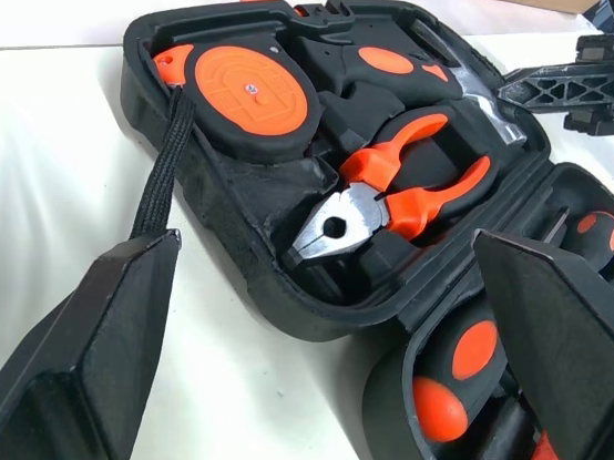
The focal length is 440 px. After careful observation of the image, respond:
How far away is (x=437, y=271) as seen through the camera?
156 mm

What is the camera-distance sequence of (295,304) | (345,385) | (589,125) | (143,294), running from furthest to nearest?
(589,125)
(345,385)
(295,304)
(143,294)

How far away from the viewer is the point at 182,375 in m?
0.137

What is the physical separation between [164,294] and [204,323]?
5.9cm

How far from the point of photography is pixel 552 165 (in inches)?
10.21

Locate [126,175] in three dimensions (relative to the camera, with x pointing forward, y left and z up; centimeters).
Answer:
(16.2, 6.7, 2.0)

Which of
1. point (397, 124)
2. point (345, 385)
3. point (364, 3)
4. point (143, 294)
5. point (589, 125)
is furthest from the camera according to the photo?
point (589, 125)

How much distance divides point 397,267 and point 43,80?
0.505ft

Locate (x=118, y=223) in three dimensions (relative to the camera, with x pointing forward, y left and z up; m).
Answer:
(0.152, 0.066, 0.002)

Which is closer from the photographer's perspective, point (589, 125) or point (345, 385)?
point (345, 385)

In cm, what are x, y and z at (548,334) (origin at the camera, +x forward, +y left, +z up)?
(7.7, -4.2, -1.8)

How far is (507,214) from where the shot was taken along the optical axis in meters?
0.208

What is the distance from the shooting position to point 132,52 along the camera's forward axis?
0.480ft

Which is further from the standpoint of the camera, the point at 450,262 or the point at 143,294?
the point at 450,262

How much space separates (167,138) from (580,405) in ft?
0.383

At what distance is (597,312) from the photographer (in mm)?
67

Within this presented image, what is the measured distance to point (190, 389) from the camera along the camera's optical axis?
0.446ft

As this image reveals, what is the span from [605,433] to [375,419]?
8.3cm

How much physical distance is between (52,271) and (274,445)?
8.8cm

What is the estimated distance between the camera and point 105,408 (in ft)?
0.210

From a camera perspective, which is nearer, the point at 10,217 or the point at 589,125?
the point at 10,217

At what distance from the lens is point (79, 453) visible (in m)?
0.062

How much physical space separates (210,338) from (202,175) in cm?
5.4
